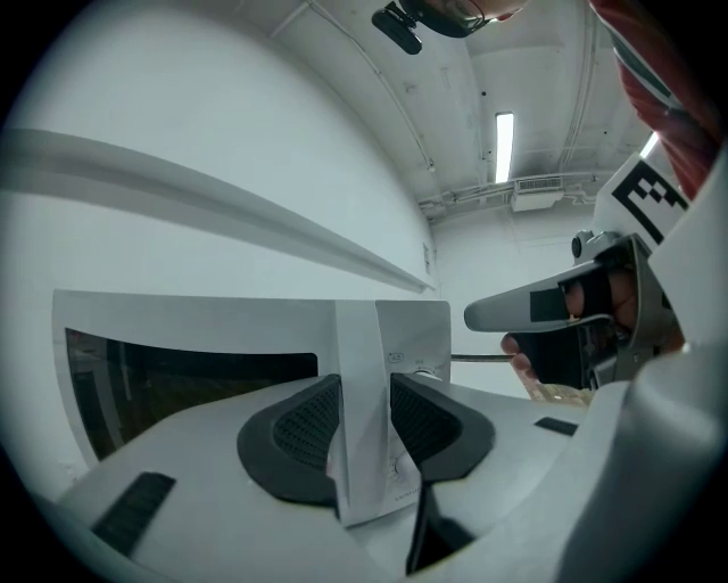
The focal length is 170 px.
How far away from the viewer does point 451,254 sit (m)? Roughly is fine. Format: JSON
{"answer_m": 3.4}
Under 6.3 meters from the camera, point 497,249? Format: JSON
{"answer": true}
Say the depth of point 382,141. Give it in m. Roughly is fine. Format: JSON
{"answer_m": 1.8}
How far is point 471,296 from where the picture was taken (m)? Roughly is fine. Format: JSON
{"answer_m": 3.1}
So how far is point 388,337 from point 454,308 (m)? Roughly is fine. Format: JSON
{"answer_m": 3.7}
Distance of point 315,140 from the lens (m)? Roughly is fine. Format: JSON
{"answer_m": 0.9}
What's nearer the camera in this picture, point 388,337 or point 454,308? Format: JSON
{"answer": "point 388,337"}
